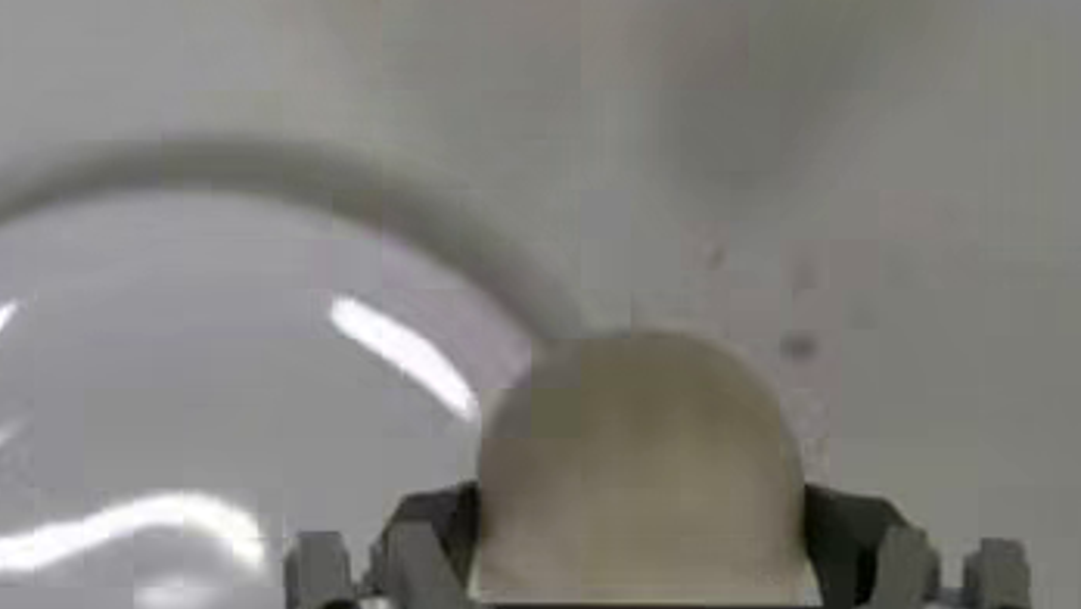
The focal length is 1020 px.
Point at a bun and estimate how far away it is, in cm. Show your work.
Location: (638, 470)
Edges: (479, 467), (802, 467)
Span in pixels = 802 - 479 = 323 px
Physical span: about 7.3 cm
Distance = focal length * physical span / span in pixels = 1020 * 7.3 / 323 = 23.1 cm
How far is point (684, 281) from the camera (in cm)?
40.7
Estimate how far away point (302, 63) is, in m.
0.382
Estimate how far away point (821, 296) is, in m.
0.417
